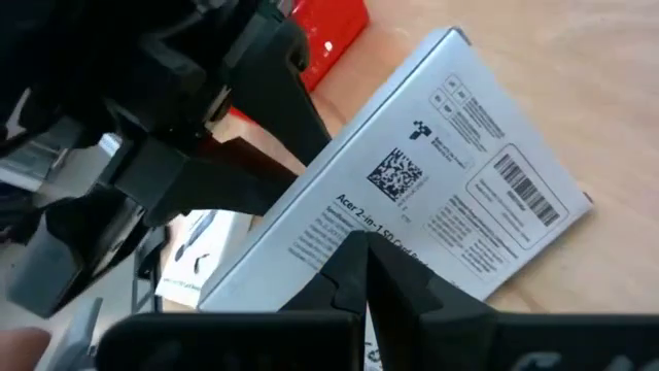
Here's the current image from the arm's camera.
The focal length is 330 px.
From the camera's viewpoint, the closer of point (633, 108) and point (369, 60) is point (633, 108).
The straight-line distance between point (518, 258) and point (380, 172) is 0.064 m.
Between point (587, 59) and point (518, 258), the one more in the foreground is point (518, 258).
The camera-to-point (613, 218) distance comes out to 0.120 m.
